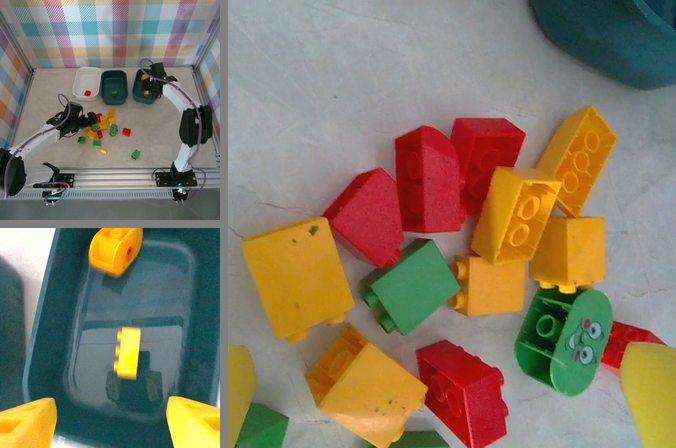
The planar move that aligns the end effector with the red block at (463, 392) is 0 in to the right and 2 in down.
The red block at (463, 392) lies at roughly 6 in from the camera.
